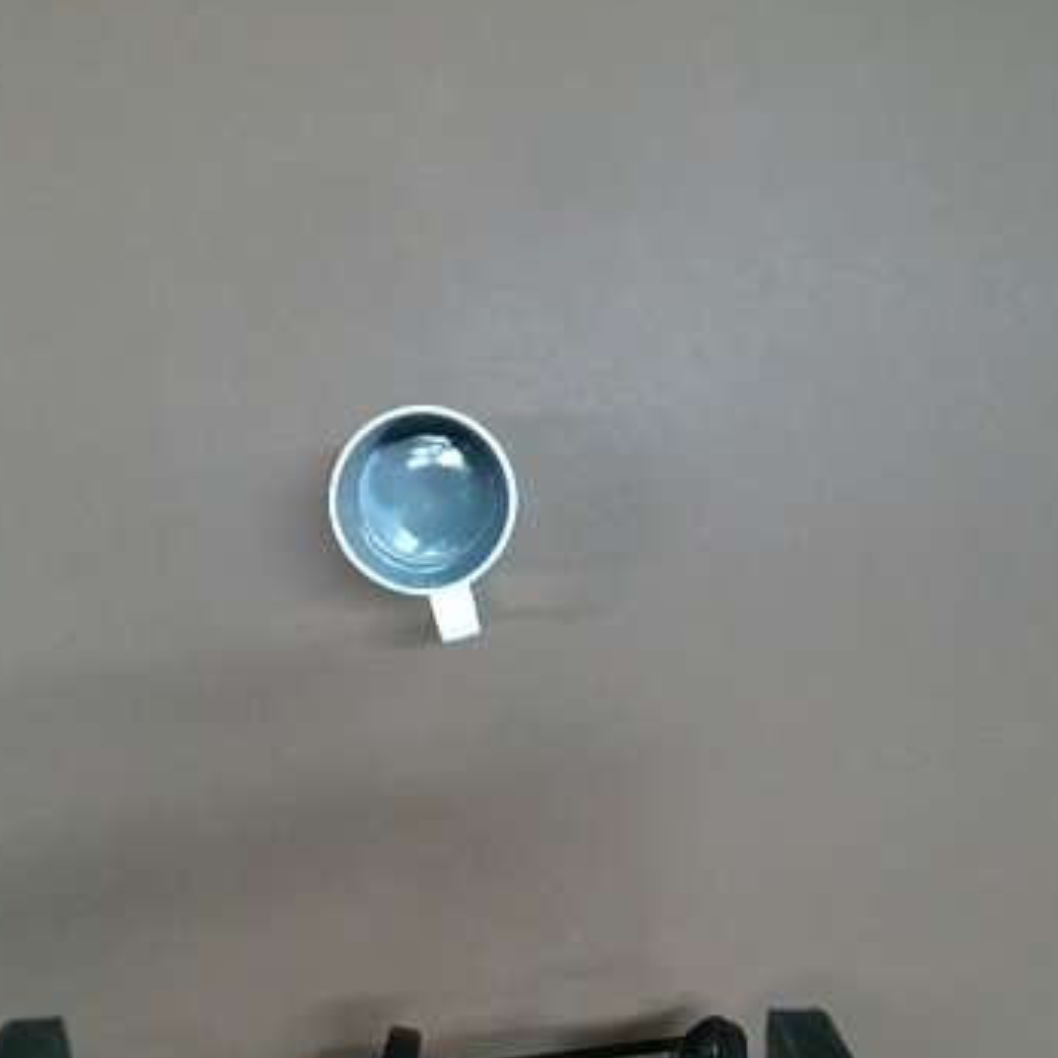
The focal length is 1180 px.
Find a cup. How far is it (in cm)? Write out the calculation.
Location: (419, 486)
Edges: (331, 488), (505, 544)
Size in the image = sqrt((505 - 331)^2 + (544 - 488)^2) = 183 px
Real size ≈ 8.4 cm
Depth = focal length * real size / size in the image = 1180 * 8.4 / 183 = 54.2 cm
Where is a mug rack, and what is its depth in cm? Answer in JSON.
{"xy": [711, 1029], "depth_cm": 60.1}
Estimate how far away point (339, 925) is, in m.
0.631
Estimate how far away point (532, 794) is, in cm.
62.6
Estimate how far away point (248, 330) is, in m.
0.597
